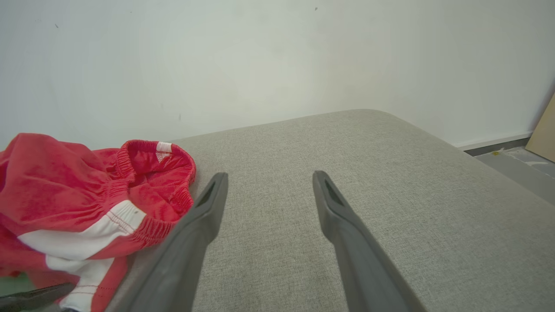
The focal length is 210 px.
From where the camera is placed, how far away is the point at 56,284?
0.164 meters

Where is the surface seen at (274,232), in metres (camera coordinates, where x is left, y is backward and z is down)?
(0.003, -0.199, 0.057)

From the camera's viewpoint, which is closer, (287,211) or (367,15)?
(287,211)

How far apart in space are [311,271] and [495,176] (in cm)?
27.1

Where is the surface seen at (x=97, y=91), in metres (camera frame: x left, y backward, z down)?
(0.446, -0.504, -0.201)

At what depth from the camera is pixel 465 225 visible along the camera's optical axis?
7.44 inches

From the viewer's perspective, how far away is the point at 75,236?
0.483 ft

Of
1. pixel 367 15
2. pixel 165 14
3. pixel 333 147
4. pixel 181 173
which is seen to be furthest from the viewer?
pixel 367 15

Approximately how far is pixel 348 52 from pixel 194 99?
0.430 m

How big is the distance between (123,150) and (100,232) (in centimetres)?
13.1

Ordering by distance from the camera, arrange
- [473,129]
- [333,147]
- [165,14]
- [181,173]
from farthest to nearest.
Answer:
[473,129], [165,14], [333,147], [181,173]

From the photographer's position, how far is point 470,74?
0.636m

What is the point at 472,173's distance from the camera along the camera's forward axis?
25.5 cm

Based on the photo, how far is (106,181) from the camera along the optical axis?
200 millimetres

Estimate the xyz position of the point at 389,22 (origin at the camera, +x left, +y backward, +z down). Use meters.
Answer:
(-0.291, -0.535, -0.393)

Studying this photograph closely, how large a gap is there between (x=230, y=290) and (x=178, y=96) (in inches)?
20.72

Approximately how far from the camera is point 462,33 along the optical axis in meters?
0.570

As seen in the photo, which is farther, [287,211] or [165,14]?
[165,14]

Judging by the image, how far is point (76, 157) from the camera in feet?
0.615

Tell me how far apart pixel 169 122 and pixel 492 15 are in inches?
37.95

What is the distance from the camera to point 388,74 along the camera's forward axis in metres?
0.601

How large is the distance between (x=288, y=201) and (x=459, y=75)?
764 millimetres

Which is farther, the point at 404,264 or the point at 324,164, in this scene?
the point at 324,164
